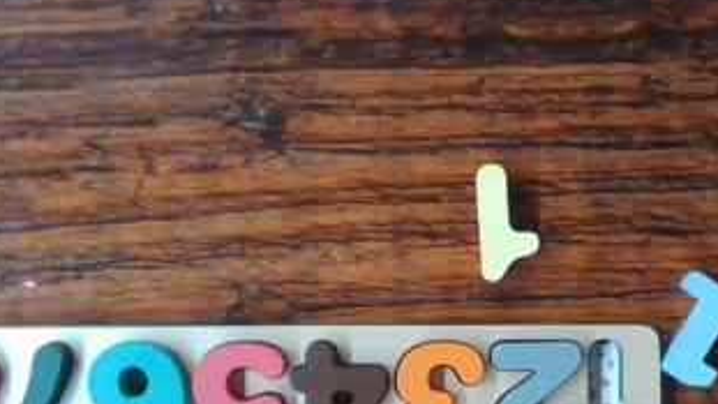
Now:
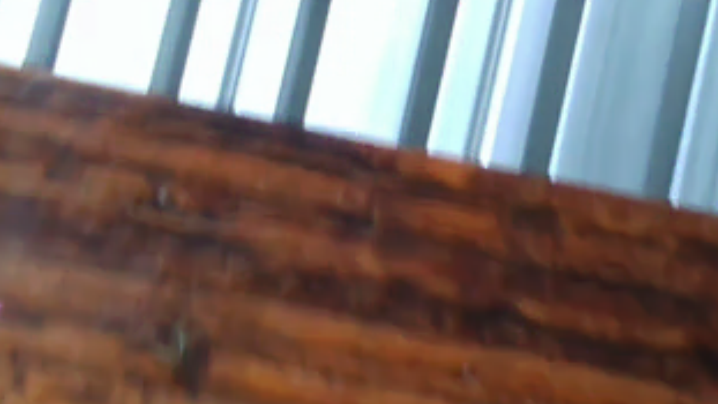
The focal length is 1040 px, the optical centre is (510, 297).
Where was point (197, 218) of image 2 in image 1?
[248, 19]
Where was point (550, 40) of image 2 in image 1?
out of view
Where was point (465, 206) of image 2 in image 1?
out of view
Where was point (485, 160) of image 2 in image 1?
out of view
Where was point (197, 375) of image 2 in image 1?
[279, 134]
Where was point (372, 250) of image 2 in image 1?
[386, 13]
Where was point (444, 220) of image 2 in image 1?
out of view
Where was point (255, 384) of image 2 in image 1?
[323, 130]
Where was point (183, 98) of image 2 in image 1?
out of view
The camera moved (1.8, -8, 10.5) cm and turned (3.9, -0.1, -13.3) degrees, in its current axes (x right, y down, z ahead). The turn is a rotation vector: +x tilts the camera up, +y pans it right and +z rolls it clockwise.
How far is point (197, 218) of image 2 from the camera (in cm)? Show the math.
In image 1: (248, 19)
Lens distortion: small
Without the rotation = (248, 19) rotated by (-3.9, 0.1, 13.3) degrees = (316, 42)
Parallax in y = 42 - 218 = -176 px
Pixels from centre = 42 - 297 = -255 px
Depth = (focal length × move down - pixels from centre × move ahead) / parallax = (1040 × (-8) - (-255) × 10.5) / (-176) = (-8320 - (-2677.5)) / (-176) = -5642.5 / (-176) = 32.1 cm
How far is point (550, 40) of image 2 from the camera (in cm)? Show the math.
In image 1: out of view, so can't triangulate
Depth by eye ≈ 33.2 cm
